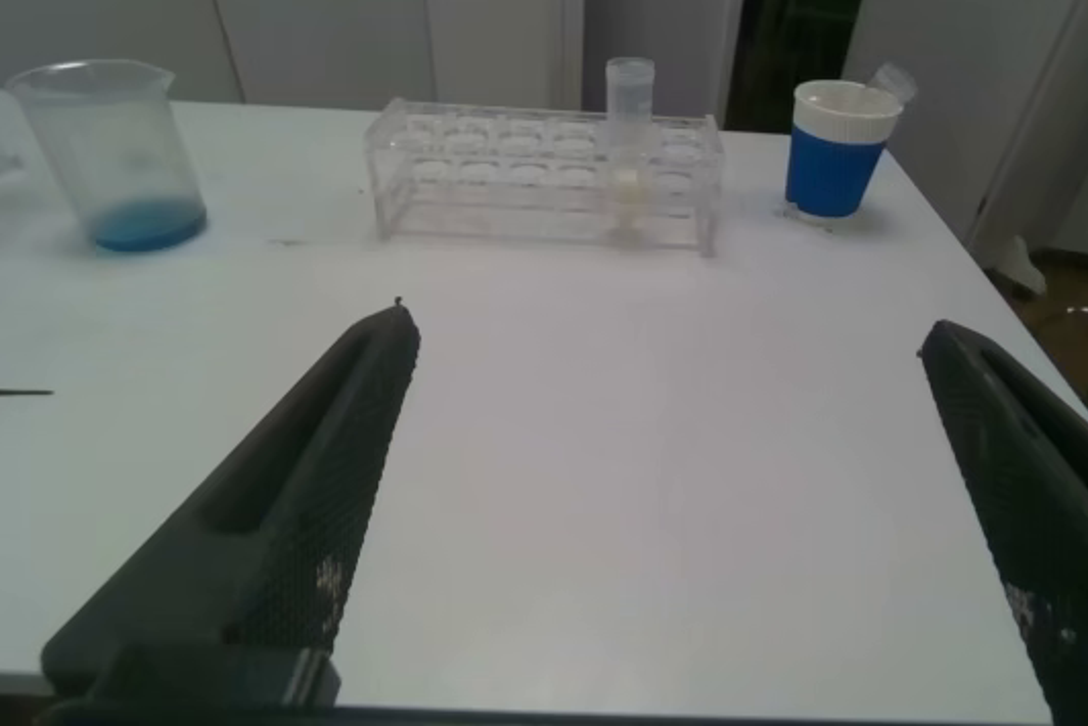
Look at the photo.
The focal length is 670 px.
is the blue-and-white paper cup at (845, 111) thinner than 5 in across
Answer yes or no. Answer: Yes.
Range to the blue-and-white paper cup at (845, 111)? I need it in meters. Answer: 0.498 m.
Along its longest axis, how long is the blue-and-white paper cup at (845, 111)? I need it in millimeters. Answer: 100 mm.
